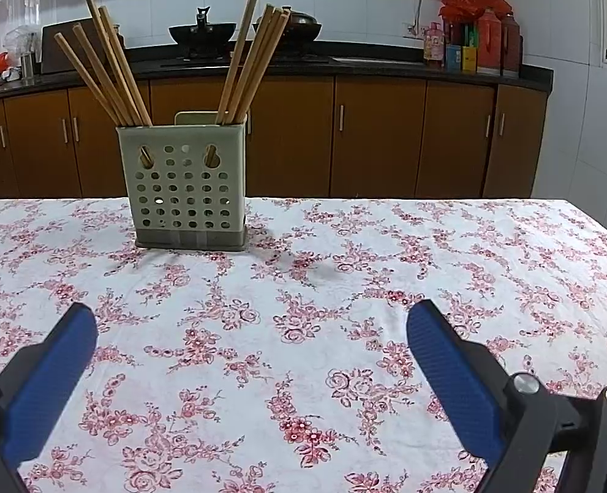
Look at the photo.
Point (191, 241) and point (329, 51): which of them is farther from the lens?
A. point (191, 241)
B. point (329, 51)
B
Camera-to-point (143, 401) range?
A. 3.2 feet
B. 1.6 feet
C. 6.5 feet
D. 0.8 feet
D
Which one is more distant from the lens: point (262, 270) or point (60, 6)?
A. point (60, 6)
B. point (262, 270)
A
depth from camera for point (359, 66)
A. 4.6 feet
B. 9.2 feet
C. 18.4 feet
A
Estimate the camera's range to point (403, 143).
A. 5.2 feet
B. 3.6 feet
A
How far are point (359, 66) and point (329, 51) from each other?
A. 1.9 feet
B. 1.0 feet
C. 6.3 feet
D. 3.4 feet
A
